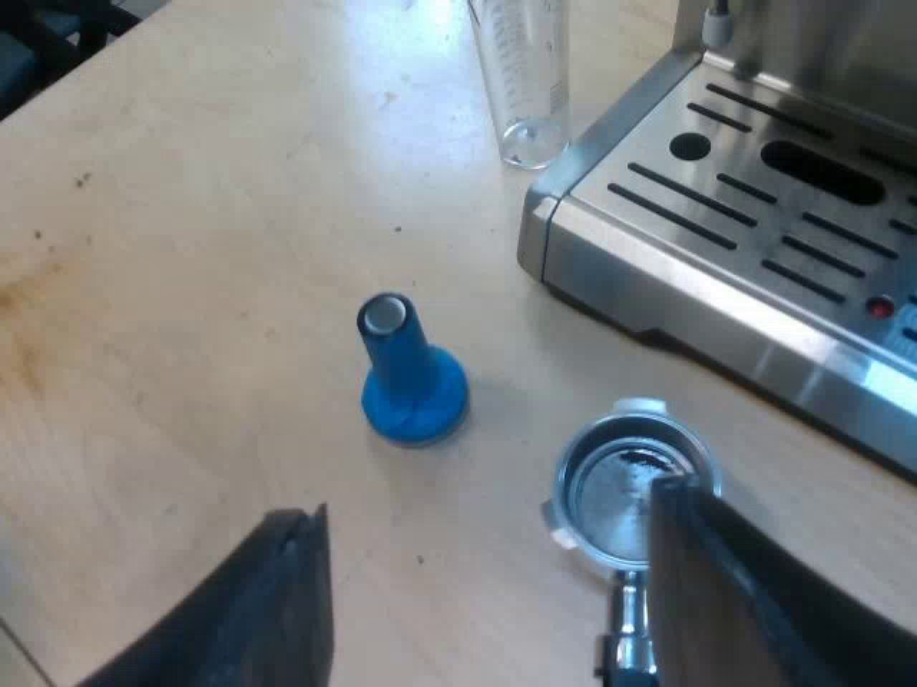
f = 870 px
What's the actual width across the blue tamper at (411, 377)?
A. 1.7 inches
B. 13.4 inches
C. 6.8 inches
D. 3.4 inches
A
Depth reading at the blue tamper at (411, 377)?
A. 41.9 inches
B. 8.8 inches
C. 14.8 inches
D. 24.9 inches
C
Out of the table at (172, 288) and the drip tray at (774, 215), which is closer in?
A. the drip tray
B. the table
A
How far does the table at (172, 288) sit from the blue tamper at (411, 377)?
A. 4.5 inches
B. 7.2 inches
B
